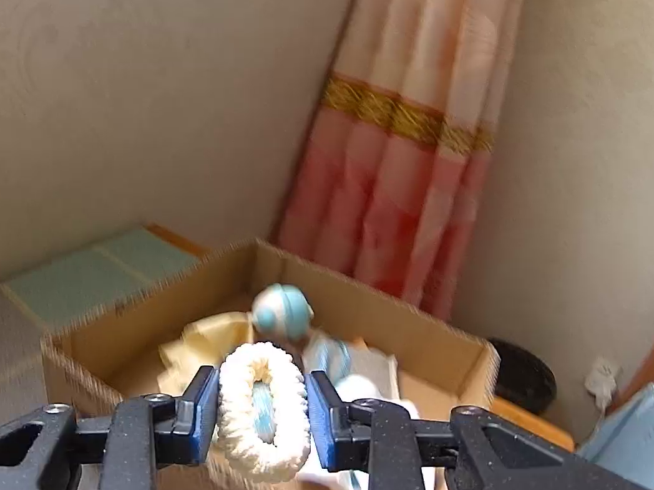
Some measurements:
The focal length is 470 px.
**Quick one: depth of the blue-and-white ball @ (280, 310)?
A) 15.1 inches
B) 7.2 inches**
A

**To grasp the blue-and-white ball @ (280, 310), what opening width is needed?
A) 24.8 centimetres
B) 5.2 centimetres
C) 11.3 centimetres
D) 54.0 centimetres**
B

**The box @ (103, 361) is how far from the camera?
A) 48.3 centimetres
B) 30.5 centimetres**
B

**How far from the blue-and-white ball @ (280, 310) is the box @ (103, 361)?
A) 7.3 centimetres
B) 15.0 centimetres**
B

